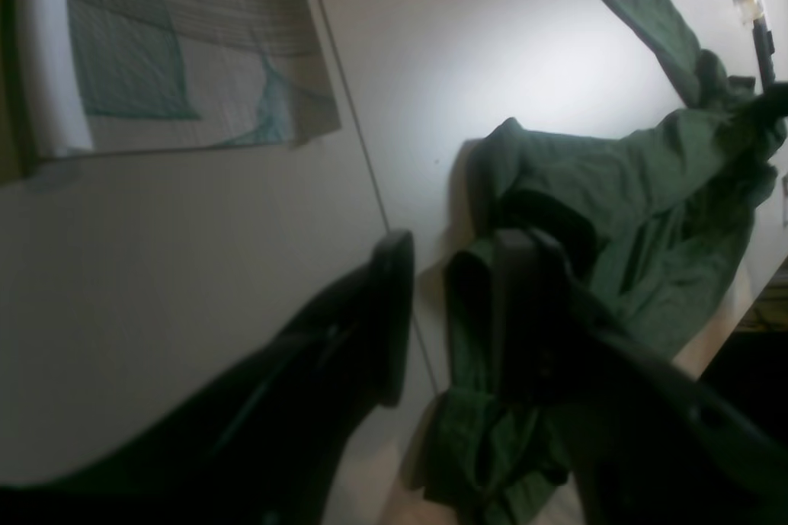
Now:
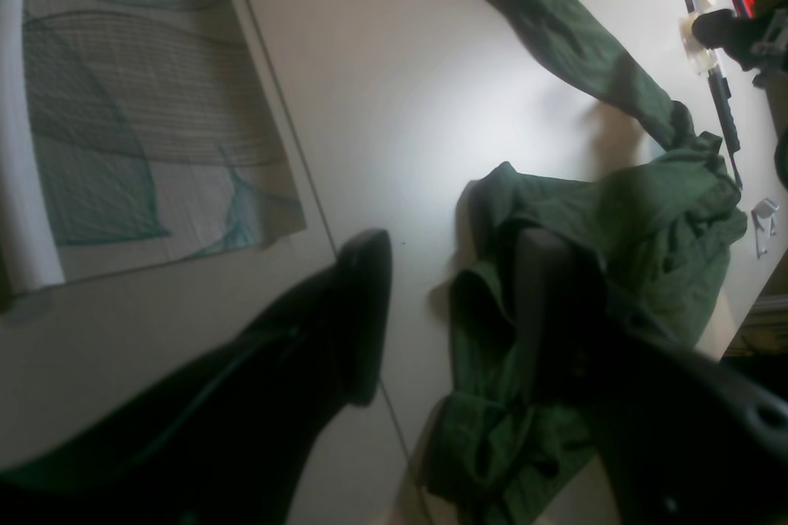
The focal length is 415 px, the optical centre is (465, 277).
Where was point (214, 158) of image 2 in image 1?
[246, 42]
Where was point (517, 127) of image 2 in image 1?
[556, 54]
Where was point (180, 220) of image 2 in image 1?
[211, 104]
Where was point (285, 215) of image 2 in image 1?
[318, 113]
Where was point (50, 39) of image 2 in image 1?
out of view
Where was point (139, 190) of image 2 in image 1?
[168, 65]
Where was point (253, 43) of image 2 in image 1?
out of view
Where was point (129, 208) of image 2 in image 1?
[158, 84]
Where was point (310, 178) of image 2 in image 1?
[344, 79]
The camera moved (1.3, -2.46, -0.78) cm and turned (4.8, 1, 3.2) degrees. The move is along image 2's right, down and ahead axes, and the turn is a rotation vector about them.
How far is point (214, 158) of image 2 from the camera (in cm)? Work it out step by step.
Same point in image 1: (246, 42)
Lens distortion: small
With the camera's turn undone = (246, 42) rotated by (-4.8, -1, -3.2) degrees = (234, 96)
Parallax in y = 96 - 158 = -62 px
Pixels from centre = 96 - 277 = -181 px
Depth = (focal length * move down - pixels from centre * move ahead) / parallax = (415 * (-2.46) - (-181) * (-0.78)) / (-62) = (-1020.9 - 141.18) / (-62) = -1162.08 / (-62) = 18.7 cm
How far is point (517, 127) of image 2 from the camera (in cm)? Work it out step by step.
Same point in image 1: (556, 54)
Lens distortion: small
With the camera's turn undone = (556, 54) rotated by (-4.8, -1, -3.2) degrees = (534, 93)
Parallax in y = 93 - 127 = -34 px
Pixels from centre = 93 - 277 = -184 px
Depth = (focal length * move down - pixels from centre * move ahead) / parallax = (415 * (-2.46) - (-184) * (-0.78)) / (-34) = (-1020.9 - 143.52) / (-34) = -1164.42 / (-34) = 34.2 cm
